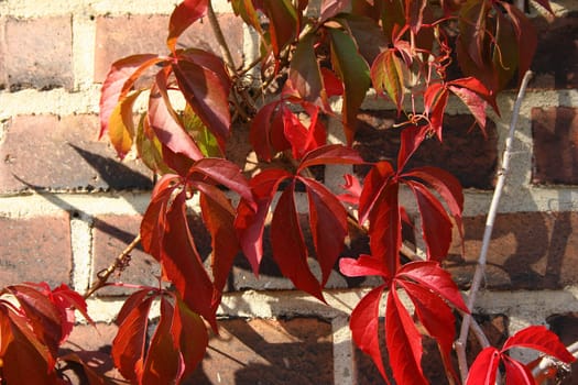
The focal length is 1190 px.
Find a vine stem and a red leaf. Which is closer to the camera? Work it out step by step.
Vine stem: pixel (112, 267), depth ~ 82.5 cm
Red leaf: pixel (186, 262), depth ~ 73.3 cm
Comparison: 73.3 < 82.5
Closer: red leaf
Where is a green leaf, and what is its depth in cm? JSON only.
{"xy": [349, 77], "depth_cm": 78.6}
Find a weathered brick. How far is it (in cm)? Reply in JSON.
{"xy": [155, 37], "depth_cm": 86.3}
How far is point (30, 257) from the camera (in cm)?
84.6
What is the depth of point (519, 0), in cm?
85.1
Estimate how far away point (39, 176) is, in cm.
85.3
